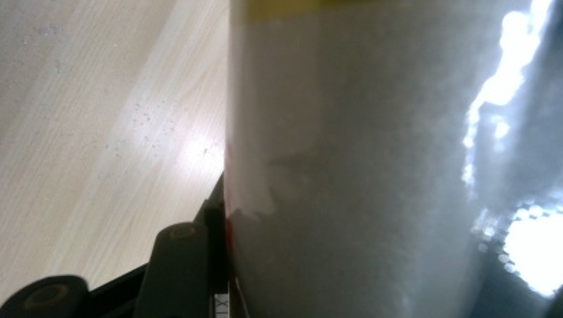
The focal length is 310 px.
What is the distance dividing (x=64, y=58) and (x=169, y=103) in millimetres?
94

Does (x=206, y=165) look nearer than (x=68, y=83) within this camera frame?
No

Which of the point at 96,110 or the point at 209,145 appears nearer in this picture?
the point at 96,110

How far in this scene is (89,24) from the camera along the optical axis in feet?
0.51

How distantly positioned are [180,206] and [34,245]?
15.2 cm

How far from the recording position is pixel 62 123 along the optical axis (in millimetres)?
159

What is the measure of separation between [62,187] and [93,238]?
0.05 metres

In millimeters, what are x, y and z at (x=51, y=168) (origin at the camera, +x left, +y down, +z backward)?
(121, 5, -161)

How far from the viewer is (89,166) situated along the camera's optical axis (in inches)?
7.28

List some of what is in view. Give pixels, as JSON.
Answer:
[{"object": "bag", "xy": [353, 166]}]

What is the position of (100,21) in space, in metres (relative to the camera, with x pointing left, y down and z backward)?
(0.095, -0.072, -0.162)

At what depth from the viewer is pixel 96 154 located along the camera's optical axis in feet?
0.61

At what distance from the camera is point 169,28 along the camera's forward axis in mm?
215

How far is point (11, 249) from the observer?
0.15m

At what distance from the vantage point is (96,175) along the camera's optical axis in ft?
0.63

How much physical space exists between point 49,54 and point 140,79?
0.203 ft

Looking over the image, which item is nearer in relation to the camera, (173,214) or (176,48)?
(176,48)

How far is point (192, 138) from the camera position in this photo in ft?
0.96
